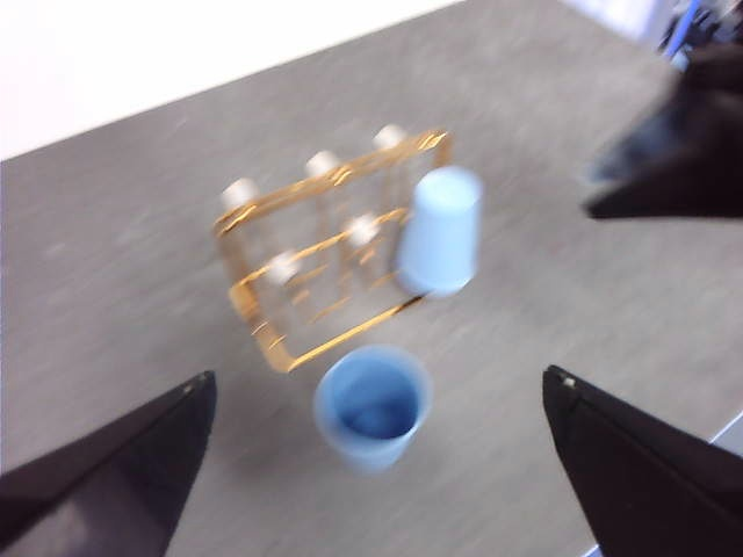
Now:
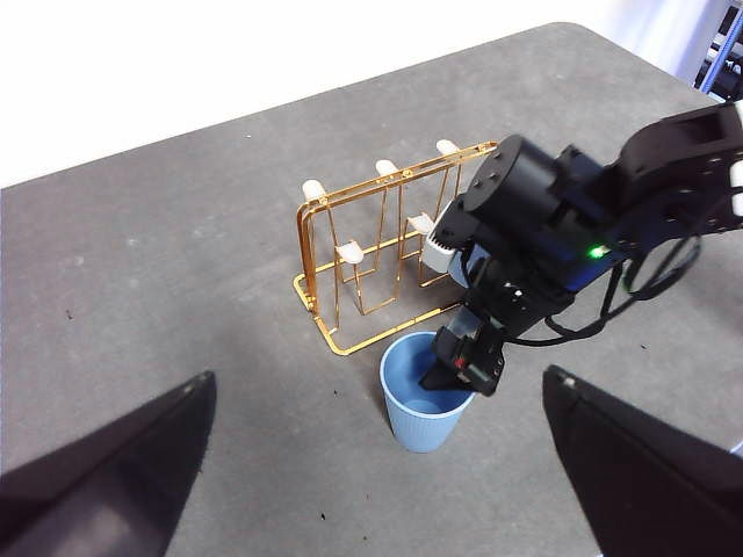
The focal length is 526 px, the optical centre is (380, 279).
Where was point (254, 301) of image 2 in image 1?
[190, 311]
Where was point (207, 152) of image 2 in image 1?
[136, 143]
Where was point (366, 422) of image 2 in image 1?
[313, 443]
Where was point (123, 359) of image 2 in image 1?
[45, 386]
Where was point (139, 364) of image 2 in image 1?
[63, 392]
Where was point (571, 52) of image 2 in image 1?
[530, 16]
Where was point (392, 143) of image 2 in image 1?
[340, 124]
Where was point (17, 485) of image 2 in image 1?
on the gripper
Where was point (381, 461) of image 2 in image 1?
[330, 485]
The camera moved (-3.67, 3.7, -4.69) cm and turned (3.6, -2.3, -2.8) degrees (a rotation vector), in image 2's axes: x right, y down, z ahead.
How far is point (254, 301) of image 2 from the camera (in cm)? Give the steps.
In image 1: (190, 311)
Lens distortion: small
Corrected for the turn = (190, 311) rotated by (-3.6, 2.3, 2.8) degrees = (210, 335)
Shift in x = 210 − 254 = -44 px
Pixels from centre = 210 − 380 = -170 px
Depth = (focal length × move right − pixels from centre × move ahead) / shift = (526 × (-3.67) − (-170) × (-4.69)) / (-44) = (-1930.42 − 797.3) / (-44) = -2727.72 / (-44) = 62.0 cm
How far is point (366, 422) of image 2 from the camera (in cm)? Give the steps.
In image 1: (313, 443)
Lens distortion: small
Corrected for the turn = (313, 443) rotated by (-3.6, 2.3, 2.8) degrees = (324, 476)
Shift in y = 476 − 422 = 54 px
Pixels from centre = 476 − 279 = 197 px
Depth = (focal length × move down − pixels from centre × move ahead) / shift = (526 × 3.7 − 197 × (-4.69)) / 54 = (1946.2 − (-923.93)) / 54 = 2870.13 / 54 = 53.2 cm
